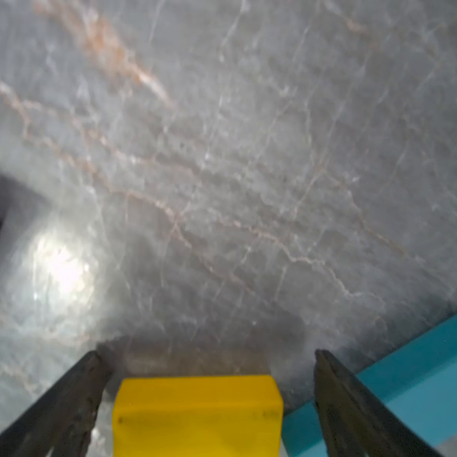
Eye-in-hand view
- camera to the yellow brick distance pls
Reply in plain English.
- Roughly 3 inches from the viewpoint.
